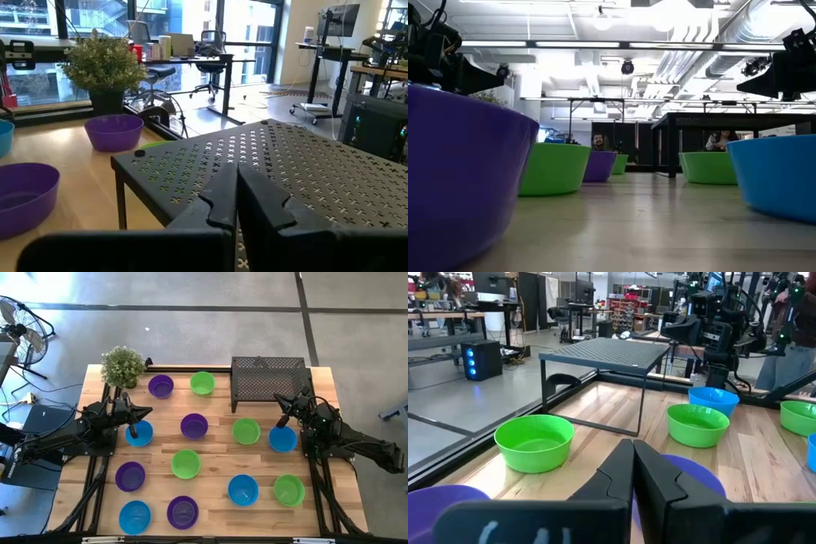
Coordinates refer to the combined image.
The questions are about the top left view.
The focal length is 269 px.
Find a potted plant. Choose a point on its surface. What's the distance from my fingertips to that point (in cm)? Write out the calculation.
Where the fingertips would meet: at (239, 172), depth ≈ 10.9 cm
Potted plant: at (104, 69), depth ≈ 60.9 cm
Forward = object depth − fingertip depth = 60.9 − 10.9 = 50.0 cm
Right of the fingertips ≈ -25.7 cm
Down from the fingertips ≈ -15.1 cm
Straight-line distance = √(forward² + right² + down²) = √(50.0² + (-25.7)² + (-15.1)²) = 58.2 cm
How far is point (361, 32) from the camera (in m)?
4.822
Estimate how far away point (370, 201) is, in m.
0.199
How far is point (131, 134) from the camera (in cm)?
54.6
